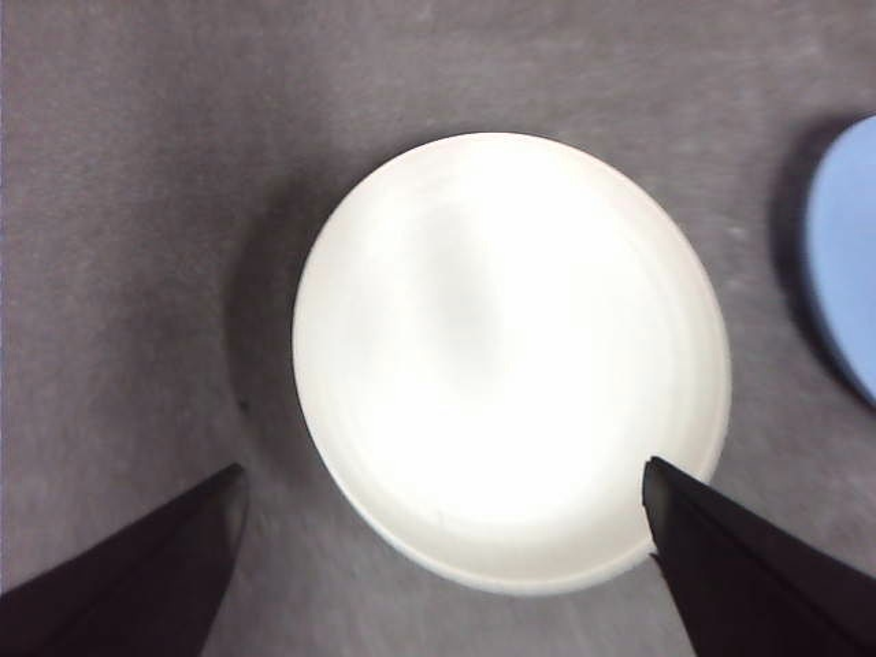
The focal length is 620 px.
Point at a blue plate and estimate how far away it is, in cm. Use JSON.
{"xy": [849, 260], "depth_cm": 35.5}
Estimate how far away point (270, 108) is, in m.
0.298
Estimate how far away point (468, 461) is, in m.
0.281
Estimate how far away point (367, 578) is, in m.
0.266
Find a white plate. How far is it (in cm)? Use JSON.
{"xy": [507, 355], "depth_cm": 29.8}
